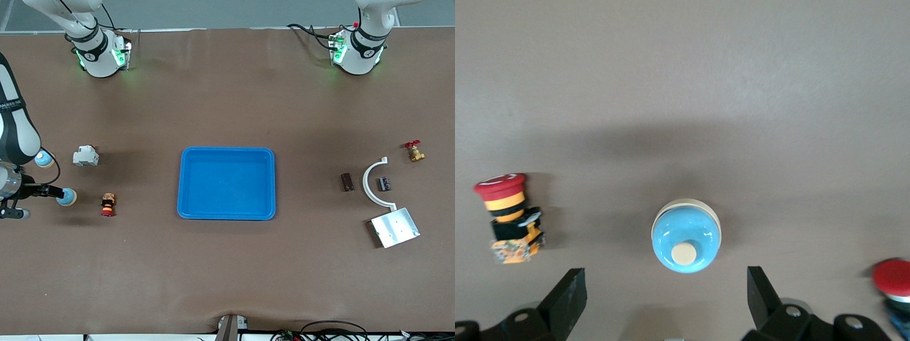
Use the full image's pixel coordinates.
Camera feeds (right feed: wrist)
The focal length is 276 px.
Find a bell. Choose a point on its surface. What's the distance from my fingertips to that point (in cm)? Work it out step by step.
Where the fingertips would meet: pixel (665, 272), depth ≈ 16.4 cm
Bell: pixel (686, 238), depth ≈ 22.1 cm
Ahead = object depth - fingertip depth = 22.1 - 16.4 = 5.7 cm
Right of the fingertips ≈ 1.3 cm
Down from the fingertips ≈ -0.6 cm
Distance = √(ahead² + right² + down²) = √(5.7² + 1.3² + (-0.6)²) = 5.9 cm
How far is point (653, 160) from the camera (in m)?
0.247
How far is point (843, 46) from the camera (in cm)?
21.5
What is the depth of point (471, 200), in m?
0.268
